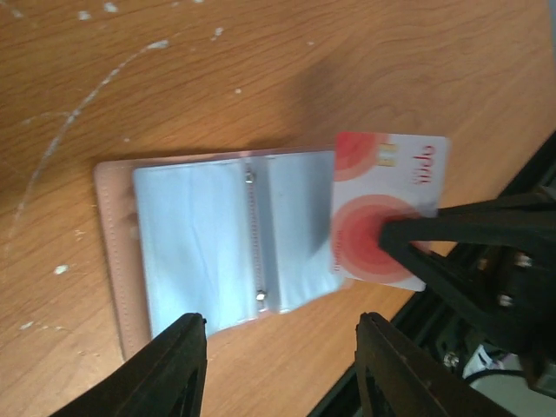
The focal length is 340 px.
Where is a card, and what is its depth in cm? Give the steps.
Position in the image: (388, 175)
Edges: (373, 282), (393, 134)
Size in the image = √((393 − 373)² + (282 − 134)²) = 149 px
Actual size ≈ 8.3 cm
Depth = focal length × actual size / size in the image = 340 × 8.3 / 149 = 18.9 cm
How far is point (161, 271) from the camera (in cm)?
16.6
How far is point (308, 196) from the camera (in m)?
0.211
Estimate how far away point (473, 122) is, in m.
0.332
